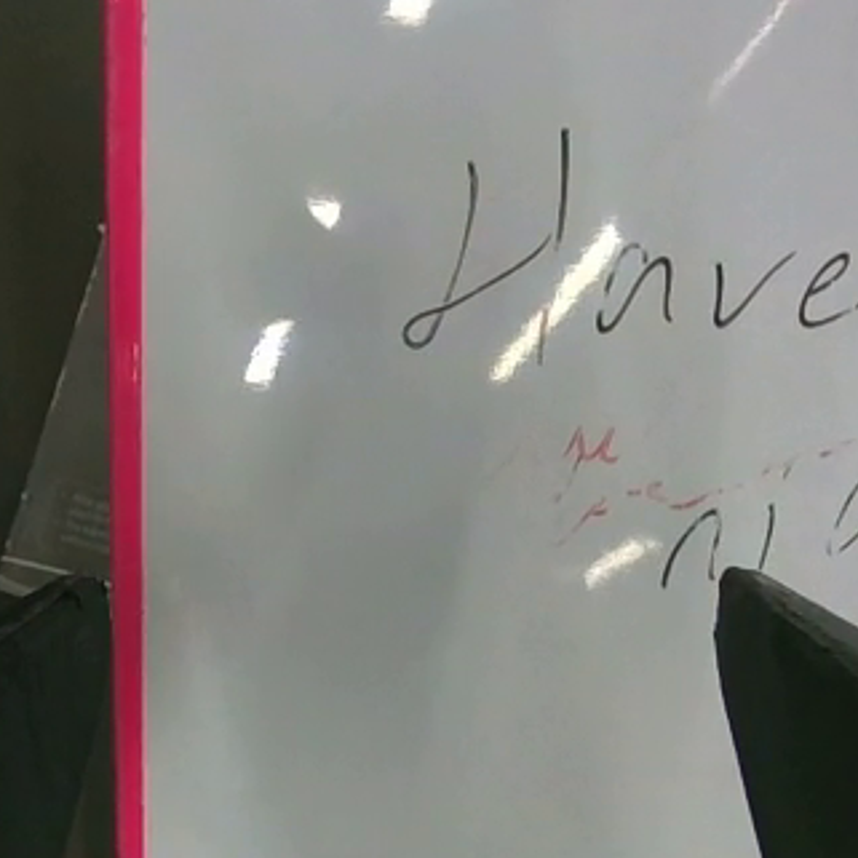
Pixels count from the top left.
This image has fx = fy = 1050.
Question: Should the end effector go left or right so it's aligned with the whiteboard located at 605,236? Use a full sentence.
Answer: For alignment with the whiteboard located at 605,236, the direction of travel is right.

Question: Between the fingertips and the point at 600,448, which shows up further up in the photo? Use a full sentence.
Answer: The point at 600,448 is further up in the photo.

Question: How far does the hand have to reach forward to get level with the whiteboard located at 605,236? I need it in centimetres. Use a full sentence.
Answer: The approach-axis offset between the TCP and the whiteboard located at 605,236 is 9.1 cm.

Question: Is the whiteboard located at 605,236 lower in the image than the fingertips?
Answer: No.

